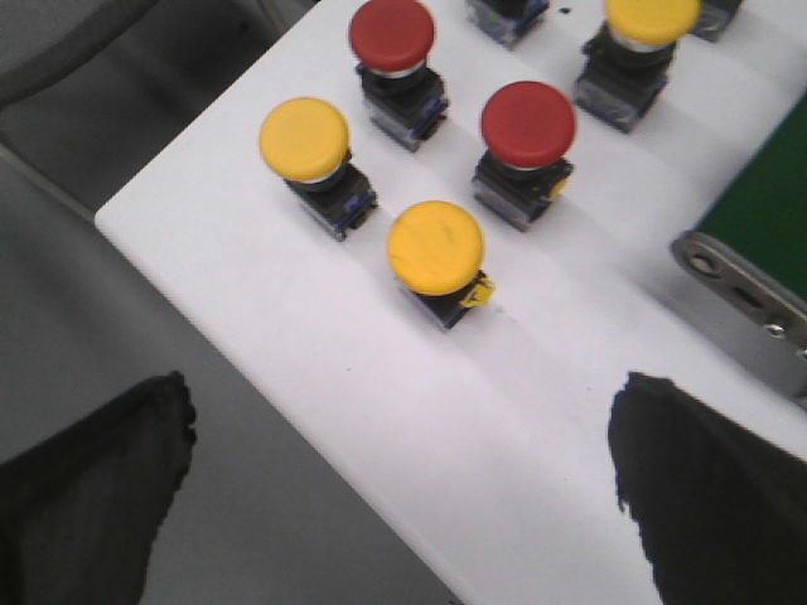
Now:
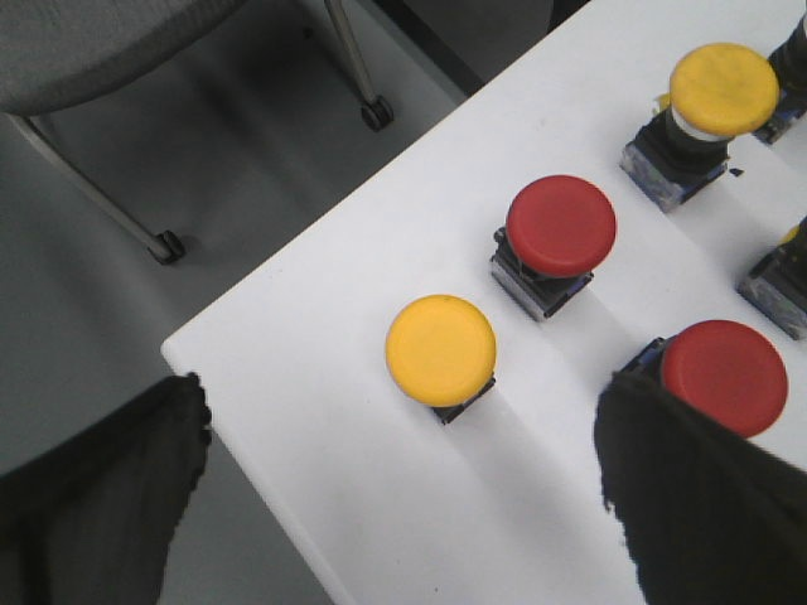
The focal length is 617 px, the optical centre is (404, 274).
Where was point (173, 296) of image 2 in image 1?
hidden
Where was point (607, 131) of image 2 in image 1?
out of view
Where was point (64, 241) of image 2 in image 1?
[25, 236]
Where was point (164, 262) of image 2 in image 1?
hidden
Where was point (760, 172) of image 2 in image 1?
[589, 6]
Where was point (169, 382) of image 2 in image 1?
on the gripper
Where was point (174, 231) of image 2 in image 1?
hidden
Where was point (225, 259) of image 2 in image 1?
hidden
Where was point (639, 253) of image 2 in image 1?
[490, 87]
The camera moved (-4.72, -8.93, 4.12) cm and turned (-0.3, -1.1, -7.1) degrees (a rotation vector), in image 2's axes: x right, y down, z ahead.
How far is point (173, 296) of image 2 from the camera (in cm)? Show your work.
Match in image 1: hidden, so can't triangulate
Estimated depth ≈ 96.5 cm
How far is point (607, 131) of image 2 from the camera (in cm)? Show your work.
Match in image 1: out of view, so can't triangulate
Estimated depth ≈ 32.6 cm
